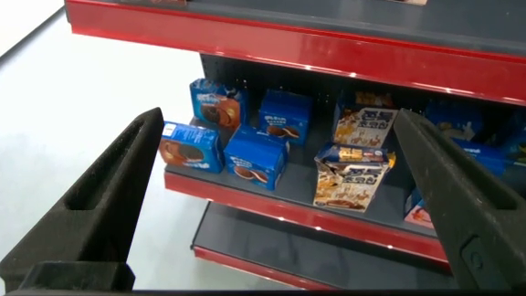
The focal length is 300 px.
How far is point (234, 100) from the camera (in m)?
0.66
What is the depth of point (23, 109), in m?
1.66
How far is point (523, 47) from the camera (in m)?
0.26
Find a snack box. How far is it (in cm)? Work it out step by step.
Pixel: (220, 100)
Edge pixels: (191, 96), (247, 113)
Size in the image = √((247 − 191)² + (113 − 96)²) = 59 px
Real size ≈ 13.9 cm
Depth = focal length × real size ÷ size in the image = 300 × 13.9 ÷ 59 = 70.7 cm
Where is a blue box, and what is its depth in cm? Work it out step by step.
Pixel: (285, 110)
Edge pixels: (260, 110), (307, 121)
Size in the image = √((307 − 260)² + (121 − 110)²) = 48 px
Real size ≈ 10.6 cm
Depth = focal length × real size ÷ size in the image = 300 × 10.6 ÷ 48 = 66.2 cm
